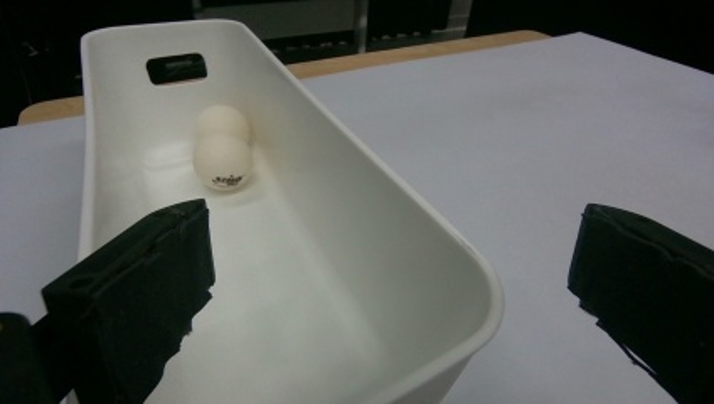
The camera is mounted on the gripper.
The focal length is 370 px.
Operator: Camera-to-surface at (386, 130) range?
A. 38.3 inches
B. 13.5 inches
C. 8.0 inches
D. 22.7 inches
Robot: B. 13.5 inches
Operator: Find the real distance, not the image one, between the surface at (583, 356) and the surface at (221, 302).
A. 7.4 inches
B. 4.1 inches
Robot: A. 7.4 inches
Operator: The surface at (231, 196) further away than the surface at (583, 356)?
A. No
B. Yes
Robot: B. Yes
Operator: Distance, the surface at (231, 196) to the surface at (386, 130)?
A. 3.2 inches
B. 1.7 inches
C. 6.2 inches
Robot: C. 6.2 inches
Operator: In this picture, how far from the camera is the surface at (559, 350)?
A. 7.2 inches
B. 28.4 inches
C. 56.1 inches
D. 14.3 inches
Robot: A. 7.2 inches
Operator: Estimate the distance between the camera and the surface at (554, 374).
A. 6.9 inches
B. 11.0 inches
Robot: A. 6.9 inches
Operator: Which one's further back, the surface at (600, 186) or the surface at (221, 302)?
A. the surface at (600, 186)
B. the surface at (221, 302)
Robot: A. the surface at (600, 186)
